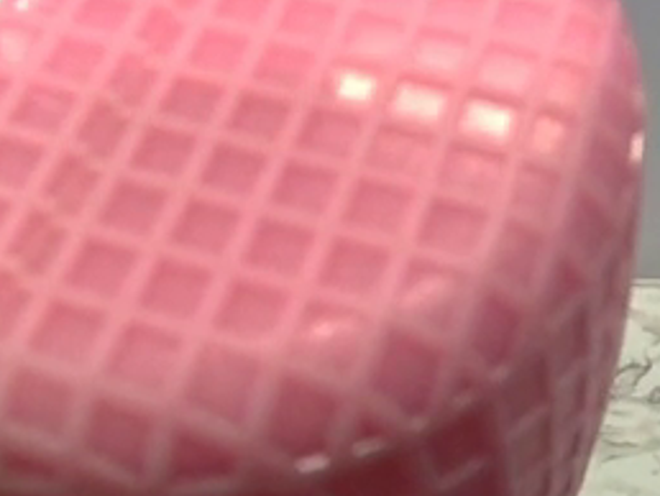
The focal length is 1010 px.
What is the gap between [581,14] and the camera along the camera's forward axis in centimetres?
6.3

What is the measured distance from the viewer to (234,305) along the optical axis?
0.05 meters

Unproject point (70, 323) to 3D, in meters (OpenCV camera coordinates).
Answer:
(-0.013, 0.004, 0.051)

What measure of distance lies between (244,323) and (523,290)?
0.050 feet

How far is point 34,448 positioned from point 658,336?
27.06 inches

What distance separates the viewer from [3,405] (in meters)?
0.05

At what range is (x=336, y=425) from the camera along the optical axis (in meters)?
0.05

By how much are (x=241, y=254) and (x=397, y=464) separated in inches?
0.55

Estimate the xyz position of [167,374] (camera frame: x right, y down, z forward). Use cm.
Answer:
(-0.8, 0.6, 5.0)

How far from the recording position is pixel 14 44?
0.193ft

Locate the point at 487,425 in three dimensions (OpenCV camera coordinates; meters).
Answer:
(0.009, 0.010, 0.055)

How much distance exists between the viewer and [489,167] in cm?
5.6

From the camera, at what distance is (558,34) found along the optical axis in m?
0.06

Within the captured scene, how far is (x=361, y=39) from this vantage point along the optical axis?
6.0cm

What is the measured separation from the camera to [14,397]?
4.9 centimetres

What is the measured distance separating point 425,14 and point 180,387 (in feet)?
0.09
